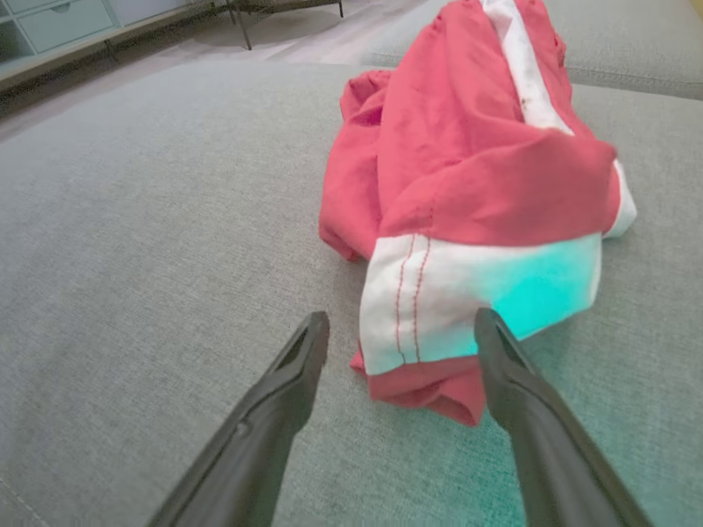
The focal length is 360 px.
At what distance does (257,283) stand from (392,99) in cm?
11.1

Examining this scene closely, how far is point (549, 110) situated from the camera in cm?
15.3

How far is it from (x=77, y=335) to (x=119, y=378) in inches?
1.69

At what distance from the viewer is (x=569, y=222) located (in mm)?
101

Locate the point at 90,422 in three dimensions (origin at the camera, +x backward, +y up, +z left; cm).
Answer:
(-16.1, -6.9, 11.2)

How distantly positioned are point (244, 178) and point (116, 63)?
8.049ft

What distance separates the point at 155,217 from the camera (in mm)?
242

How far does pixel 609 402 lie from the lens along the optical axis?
113 mm

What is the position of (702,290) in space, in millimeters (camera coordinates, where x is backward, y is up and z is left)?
(-132, -10, -147)

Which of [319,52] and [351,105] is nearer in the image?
[351,105]

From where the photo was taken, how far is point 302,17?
242.4 cm

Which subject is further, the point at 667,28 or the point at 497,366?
the point at 667,28

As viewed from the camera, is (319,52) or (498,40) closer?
(498,40)

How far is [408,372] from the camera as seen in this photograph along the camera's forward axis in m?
0.111

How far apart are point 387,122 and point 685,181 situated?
0.170 m

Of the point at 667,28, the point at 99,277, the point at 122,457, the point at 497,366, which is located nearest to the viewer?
the point at 497,366

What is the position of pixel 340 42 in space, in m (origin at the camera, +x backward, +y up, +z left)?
(-1.915, 1.113, 0.047)

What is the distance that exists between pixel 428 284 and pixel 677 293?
0.118 metres

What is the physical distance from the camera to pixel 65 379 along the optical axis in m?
0.178

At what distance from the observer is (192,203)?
244 millimetres

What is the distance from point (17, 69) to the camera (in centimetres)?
166.3

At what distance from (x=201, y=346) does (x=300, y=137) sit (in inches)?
6.82

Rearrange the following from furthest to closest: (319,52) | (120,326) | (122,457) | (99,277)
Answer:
(319,52) > (99,277) > (120,326) > (122,457)
